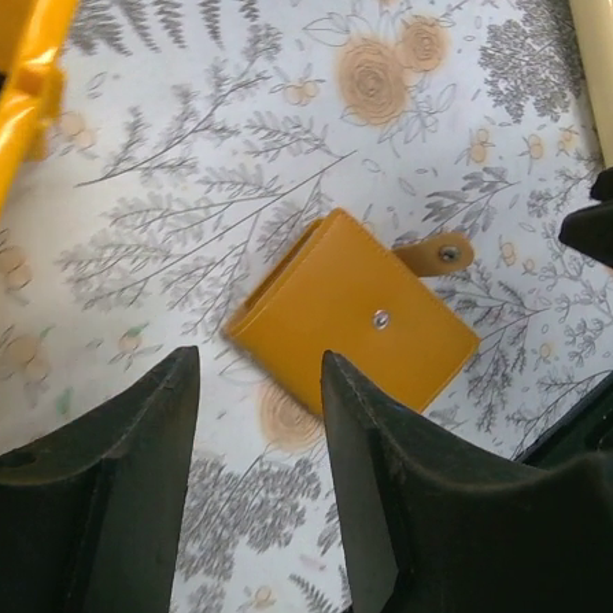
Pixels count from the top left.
[request] Should the cream cylinder be moved right in order to line up with the stationary gripper?
[A] Yes
[B] No
[reply] [B]
[request] Is 600mm of forward travel too little to carry the fingertips to the point where they line up with the cream cylinder?
[A] No
[B] Yes
[reply] [A]
